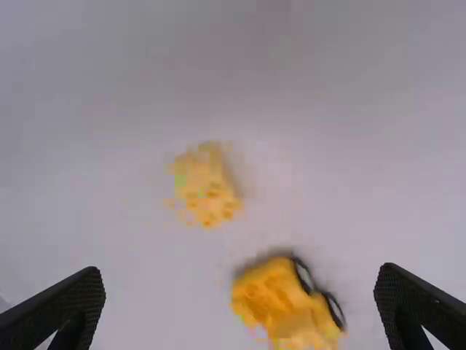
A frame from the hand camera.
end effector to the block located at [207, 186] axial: 0.090 m
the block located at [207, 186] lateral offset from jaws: Left 0.020 m
